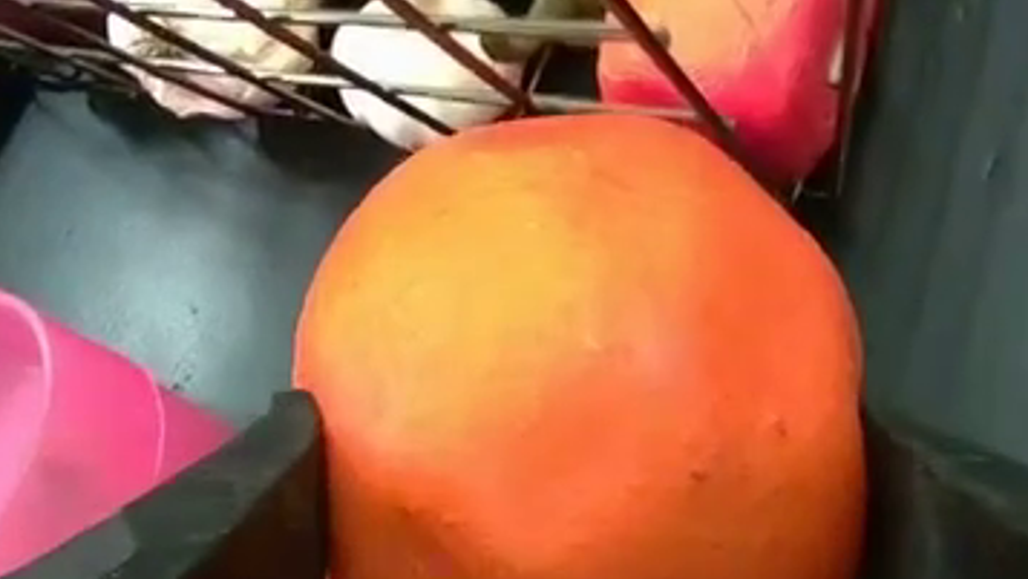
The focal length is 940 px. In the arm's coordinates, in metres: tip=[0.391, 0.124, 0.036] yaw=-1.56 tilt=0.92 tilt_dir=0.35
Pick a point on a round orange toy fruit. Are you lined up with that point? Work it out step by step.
Round orange toy fruit: at (583, 430)
Going straight down, the gripper lands at: (592, 436)
Error right in the image ≈ 0.006 m
Error up in the image ≈ -0.007 m
Image right, in the arm's axes = (cos(yaw), sin(yaw)) = (cos(-1.56), sin(-1.56)) = (0.011, -1.000)
Image up, in the arm's axes = (-sin(yaw), cos(yaw)) = (1.000, 0.011)
Move = error right · image right + error up · image up = 0.006 · (0.011, -1.000) + (-0.007) · (1.000, 0.011) = (-0.007, -0.006) m
New position = tip + move = (0.391, 0.124) + (-0.007, -0.006) = (0.384, 0.118) m
Distance to move = √((-0.007)² + (-0.006)²) = 0.009 m
Lined up (within 0.02 m)? 0.009 < 0.02, so yes
